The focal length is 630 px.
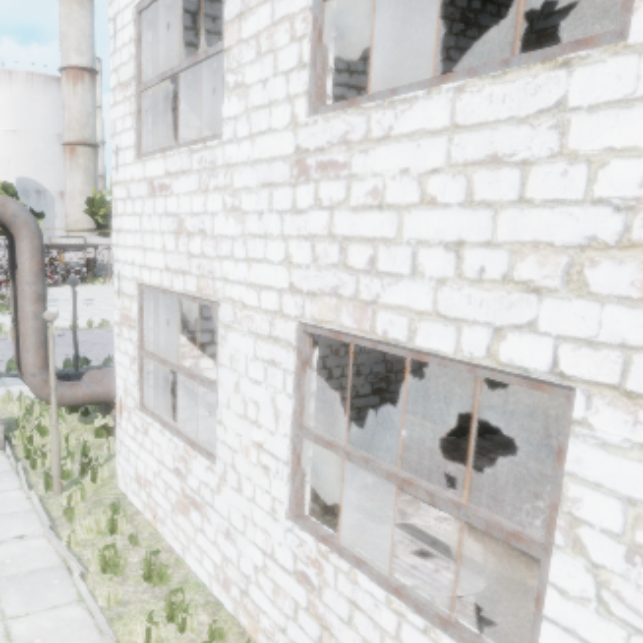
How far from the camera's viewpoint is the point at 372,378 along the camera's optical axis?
14.2 metres

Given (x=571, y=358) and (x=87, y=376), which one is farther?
(x=87, y=376)

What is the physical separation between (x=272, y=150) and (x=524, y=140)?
9.45 ft

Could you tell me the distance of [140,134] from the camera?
9458 millimetres

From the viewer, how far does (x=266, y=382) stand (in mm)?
6724

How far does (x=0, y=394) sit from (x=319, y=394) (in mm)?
9639

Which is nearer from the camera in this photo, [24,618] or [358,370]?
[24,618]

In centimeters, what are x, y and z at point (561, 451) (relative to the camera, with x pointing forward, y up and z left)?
(410, -81, -142)

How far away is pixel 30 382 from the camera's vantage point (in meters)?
12.7

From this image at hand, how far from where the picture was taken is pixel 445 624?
4874 millimetres

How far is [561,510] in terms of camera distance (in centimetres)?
406

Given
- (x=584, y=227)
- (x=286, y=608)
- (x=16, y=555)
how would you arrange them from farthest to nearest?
(x=16, y=555) → (x=286, y=608) → (x=584, y=227)

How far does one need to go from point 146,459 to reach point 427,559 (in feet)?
15.7

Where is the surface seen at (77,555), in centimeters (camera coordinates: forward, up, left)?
(861, -348, 361)

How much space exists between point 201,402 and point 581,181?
8.93 meters

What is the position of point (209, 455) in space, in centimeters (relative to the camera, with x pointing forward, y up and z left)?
(802, -177, 149)

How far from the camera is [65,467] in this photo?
11329 millimetres

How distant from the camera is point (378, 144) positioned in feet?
17.1

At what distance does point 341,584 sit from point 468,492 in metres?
5.87

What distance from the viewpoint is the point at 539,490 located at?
1163 centimetres

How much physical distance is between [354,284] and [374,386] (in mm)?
9002

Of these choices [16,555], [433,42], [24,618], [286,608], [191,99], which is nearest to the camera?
[286,608]

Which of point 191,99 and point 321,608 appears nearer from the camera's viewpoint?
point 321,608
